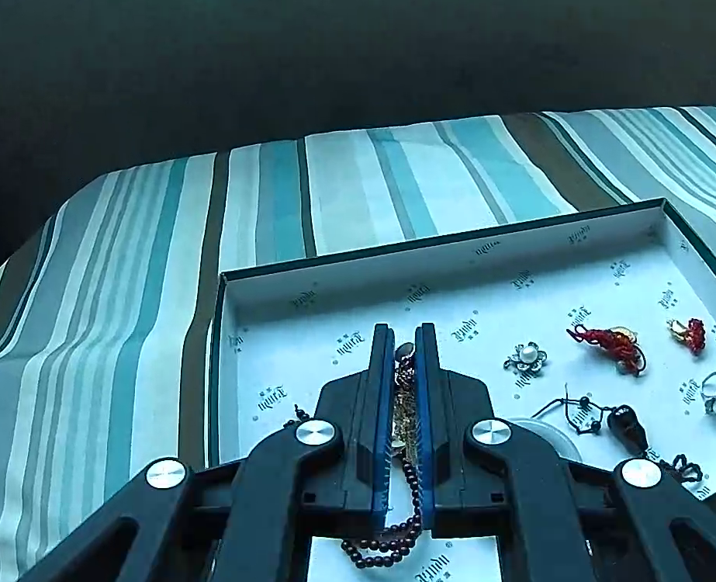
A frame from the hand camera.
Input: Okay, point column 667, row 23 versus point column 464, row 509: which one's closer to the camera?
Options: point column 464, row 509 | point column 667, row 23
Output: point column 464, row 509
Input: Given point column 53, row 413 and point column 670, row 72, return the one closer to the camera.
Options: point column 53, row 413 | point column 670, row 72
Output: point column 53, row 413
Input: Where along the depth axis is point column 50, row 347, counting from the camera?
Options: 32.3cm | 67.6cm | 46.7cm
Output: 32.3cm
